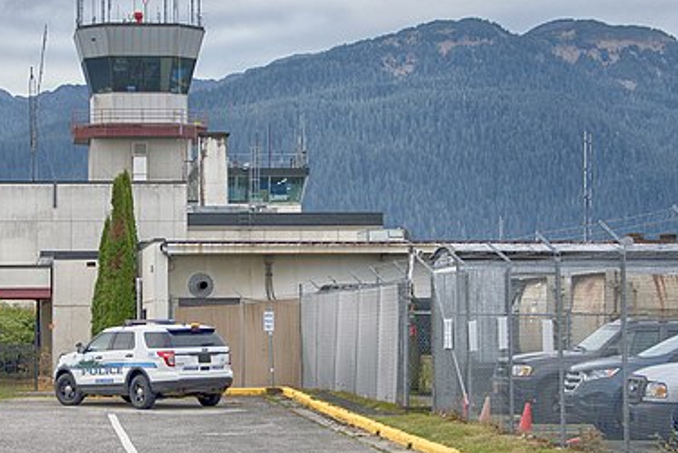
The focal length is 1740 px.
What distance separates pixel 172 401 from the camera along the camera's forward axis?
40.2m

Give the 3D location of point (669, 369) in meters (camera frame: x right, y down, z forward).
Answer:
(3.72, 1.61, 19.99)

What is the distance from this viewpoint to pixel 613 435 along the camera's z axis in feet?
69.6

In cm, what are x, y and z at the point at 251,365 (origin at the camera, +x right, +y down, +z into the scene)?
(-224, 355, 4450)

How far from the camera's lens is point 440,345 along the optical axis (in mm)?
28577

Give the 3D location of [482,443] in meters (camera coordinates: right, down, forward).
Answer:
(1.84, 2.79, 22.63)

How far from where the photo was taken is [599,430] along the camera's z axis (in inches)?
834

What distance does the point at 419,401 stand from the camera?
105 ft

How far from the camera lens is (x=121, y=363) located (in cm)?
3642

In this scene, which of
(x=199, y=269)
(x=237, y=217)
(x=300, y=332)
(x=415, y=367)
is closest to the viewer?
(x=415, y=367)

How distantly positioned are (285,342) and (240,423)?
13900mm

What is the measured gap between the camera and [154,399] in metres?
35.9

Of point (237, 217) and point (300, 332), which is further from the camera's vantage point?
point (237, 217)

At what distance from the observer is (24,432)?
90.2ft

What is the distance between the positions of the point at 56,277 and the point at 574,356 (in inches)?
1330

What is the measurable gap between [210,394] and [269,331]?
23.4 feet

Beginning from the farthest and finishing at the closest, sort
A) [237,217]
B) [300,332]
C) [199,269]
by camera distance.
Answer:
[237,217]
[199,269]
[300,332]

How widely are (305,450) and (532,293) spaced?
12.0 m

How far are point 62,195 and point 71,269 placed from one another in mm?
13752

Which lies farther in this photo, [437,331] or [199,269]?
[199,269]

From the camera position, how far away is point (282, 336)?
44160mm

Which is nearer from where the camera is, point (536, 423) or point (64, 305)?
point (536, 423)

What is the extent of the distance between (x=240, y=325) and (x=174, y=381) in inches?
363
